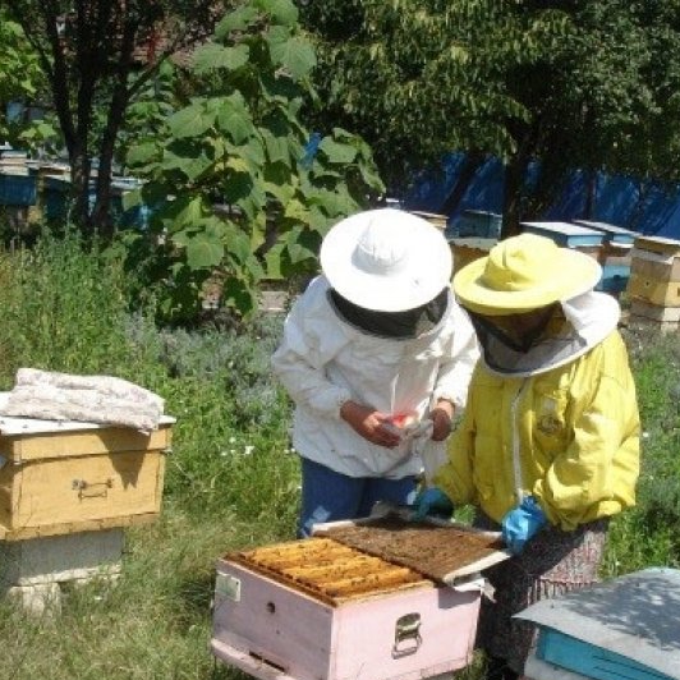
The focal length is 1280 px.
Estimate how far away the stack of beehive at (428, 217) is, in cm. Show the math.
Endpoints: (409, 211), (445, 233)
Physical size: about 37.5 cm
Size in pixels = sqrt((445 - 409)^2 + (233 - 211)^2) = 42 px
Depth = focal length * physical size / size in pixels = 1280 * 37.5 / 42 = 1142.9 cm
